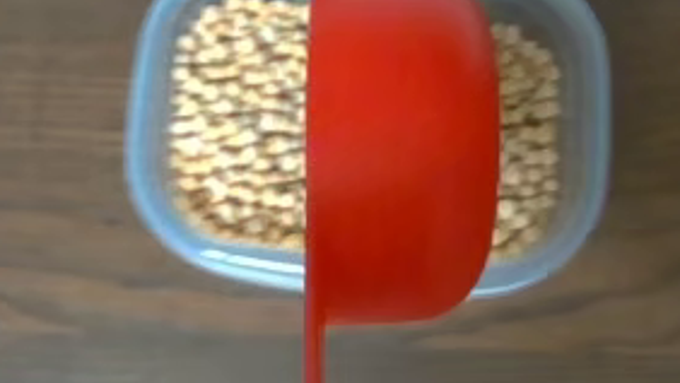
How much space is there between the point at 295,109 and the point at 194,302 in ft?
0.317

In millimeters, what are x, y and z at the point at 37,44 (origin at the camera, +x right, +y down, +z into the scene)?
(-136, -66, 349)

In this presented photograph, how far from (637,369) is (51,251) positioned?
0.248m

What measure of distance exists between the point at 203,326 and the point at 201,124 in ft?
0.295

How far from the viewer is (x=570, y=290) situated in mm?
324

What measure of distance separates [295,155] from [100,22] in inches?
5.19

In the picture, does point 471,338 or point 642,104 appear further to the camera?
point 642,104

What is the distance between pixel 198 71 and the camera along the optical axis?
28.4 centimetres

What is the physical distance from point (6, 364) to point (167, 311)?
0.235 ft

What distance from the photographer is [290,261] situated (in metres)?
0.256

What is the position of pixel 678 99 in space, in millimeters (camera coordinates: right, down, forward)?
(145, -39, 343)

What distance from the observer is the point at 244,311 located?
32.2 cm

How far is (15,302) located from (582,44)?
0.804 feet

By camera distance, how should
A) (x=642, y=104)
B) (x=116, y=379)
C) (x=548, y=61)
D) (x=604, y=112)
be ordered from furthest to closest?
(x=642, y=104)
(x=116, y=379)
(x=548, y=61)
(x=604, y=112)

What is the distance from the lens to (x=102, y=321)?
0.322m

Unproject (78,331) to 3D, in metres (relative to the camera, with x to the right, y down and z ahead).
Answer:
(-0.110, 0.059, 0.321)

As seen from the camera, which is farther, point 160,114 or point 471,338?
point 471,338

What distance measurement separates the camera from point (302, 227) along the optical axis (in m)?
0.273

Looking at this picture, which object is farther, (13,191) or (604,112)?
(13,191)

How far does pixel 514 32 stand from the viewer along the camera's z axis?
0.292 m

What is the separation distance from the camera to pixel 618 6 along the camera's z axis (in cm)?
35.2

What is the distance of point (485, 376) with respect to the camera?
1.037 ft

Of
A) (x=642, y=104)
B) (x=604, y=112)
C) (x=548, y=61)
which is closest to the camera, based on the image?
(x=604, y=112)
